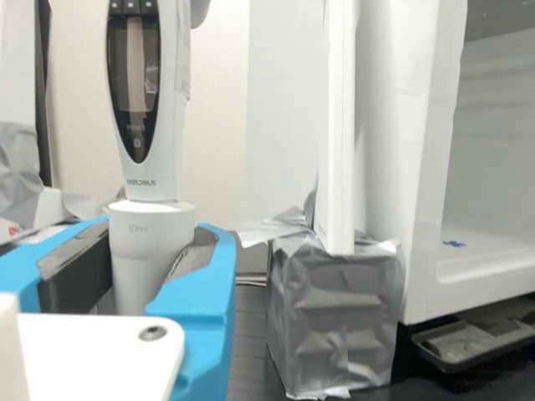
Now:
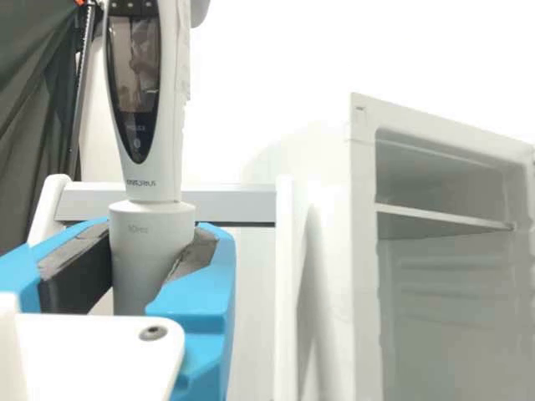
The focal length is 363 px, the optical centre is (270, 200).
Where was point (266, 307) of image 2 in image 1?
[295, 111]
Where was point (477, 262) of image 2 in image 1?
out of view
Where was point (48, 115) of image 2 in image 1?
out of view
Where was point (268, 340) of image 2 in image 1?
[299, 146]
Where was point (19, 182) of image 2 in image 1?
out of view
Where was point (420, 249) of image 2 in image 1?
[469, 56]
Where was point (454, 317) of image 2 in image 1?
[498, 129]
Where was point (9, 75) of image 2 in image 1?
out of view
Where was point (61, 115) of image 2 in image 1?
out of view
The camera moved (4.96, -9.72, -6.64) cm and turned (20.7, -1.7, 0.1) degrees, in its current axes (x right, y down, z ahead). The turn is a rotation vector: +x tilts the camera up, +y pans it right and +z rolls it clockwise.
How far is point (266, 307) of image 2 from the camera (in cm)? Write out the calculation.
Same point in image 1: (295, 111)
Lens distortion: small
Corrected for the turn = (295, 111) rotated by (-20.7, 1.7, -0.1) degrees = (305, 244)
Shift in y = 244 - 307 = -63 px
Pixels from centre = 244 - 200 = 44 px
Depth = (focal length * move down - pixels from centre * move ahead) / shift = (363 * (-9.72) - 44 * (-6.64)) / (-63) = (-3528.36 - (-292.16)) / (-63) = -3236.2 / (-63) = 51.4 cm
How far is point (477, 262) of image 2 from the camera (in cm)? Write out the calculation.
Same point in image 1: out of view, so can't triangulate
Estimated depth ~ 55.8 cm
